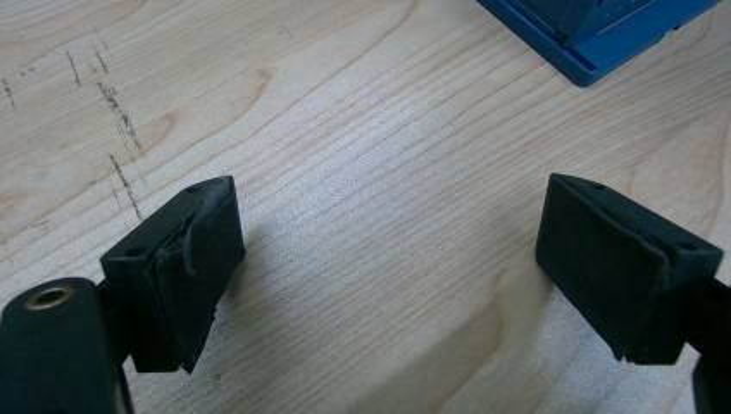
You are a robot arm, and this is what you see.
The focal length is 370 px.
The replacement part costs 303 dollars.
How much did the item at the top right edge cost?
The photo can't show that.
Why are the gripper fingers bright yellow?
They aren't yellow; the gripper fingers are dark, close to black.
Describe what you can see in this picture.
Two dark gripper fingers reach in from the lower left and lower right over a light surface with a wood-grain pattern. Part of a blue object shows at the top right edge. There are some dark scuff marks on the surface at the upper left.
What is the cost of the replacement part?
The replacement part costs 303 dollars.
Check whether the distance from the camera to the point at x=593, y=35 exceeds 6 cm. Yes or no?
Yes.
